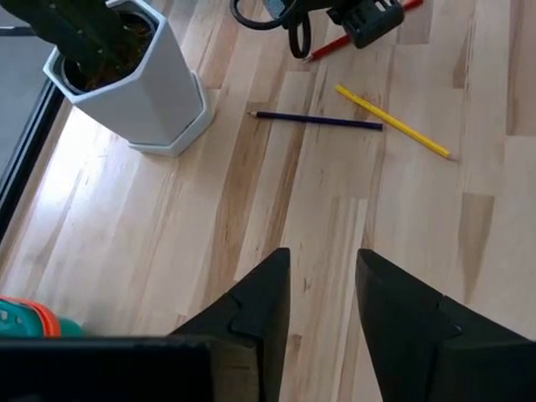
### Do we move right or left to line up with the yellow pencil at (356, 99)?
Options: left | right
right

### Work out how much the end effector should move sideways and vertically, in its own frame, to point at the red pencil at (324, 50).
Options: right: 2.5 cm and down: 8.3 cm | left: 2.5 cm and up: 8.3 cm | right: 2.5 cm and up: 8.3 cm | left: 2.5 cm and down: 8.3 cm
right: 2.5 cm and up: 8.3 cm

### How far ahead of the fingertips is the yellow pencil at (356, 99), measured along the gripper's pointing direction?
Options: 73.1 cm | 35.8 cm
35.8 cm

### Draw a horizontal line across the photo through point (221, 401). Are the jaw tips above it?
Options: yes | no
yes

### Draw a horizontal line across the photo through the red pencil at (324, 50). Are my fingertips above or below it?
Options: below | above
below

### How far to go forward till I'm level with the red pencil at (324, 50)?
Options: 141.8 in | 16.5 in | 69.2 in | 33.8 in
16.5 in

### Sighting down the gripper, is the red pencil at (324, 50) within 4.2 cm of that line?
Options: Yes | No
No

